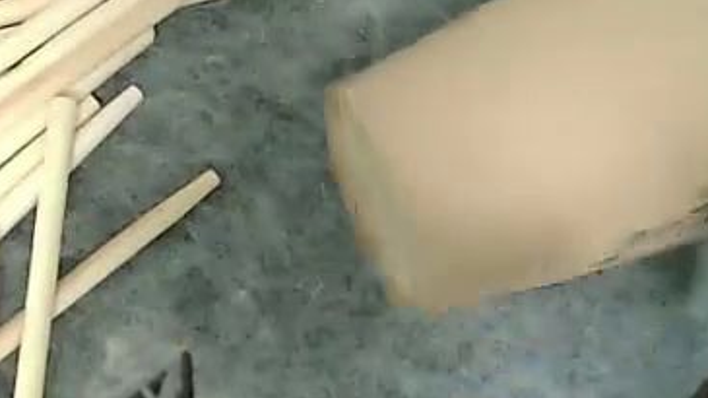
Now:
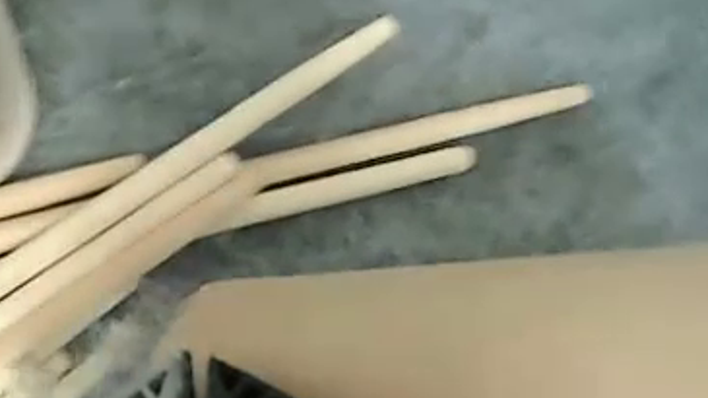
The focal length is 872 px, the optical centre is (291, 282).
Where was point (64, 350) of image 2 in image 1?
[93, 96]
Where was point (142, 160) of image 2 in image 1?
out of view
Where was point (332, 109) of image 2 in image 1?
out of view
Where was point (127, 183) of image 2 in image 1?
out of view
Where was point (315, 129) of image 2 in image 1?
out of view
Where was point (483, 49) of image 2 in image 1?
out of view
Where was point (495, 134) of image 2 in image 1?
out of view
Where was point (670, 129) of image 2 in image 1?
out of view
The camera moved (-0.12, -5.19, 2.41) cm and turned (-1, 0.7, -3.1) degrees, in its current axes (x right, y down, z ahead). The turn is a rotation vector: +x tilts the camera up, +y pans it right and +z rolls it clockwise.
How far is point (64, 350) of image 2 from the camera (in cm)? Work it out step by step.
Same point in image 1: (93, 96)
Lens distortion: small
Without the rotation = (93, 96) rotated by (1, -0.7, 3.1) degrees = (92, 69)
Disparity in y = 69 − 350 = -281 px
Pixels from centre = 69 − 282 = -213 px
Depth = (focal length × move down − pixels from centre × move ahead) / disparity = (872 × (-5.19) − (-213) × 2.41) / (-281) = (-4525.68 − (-513.33)) / (-281) = -4012.35 / (-281) = 14.3 cm
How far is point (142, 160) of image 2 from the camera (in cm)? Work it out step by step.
Same point in image 1: out of view, so can't triangulate
Estimated depth ≈ 14.7 cm
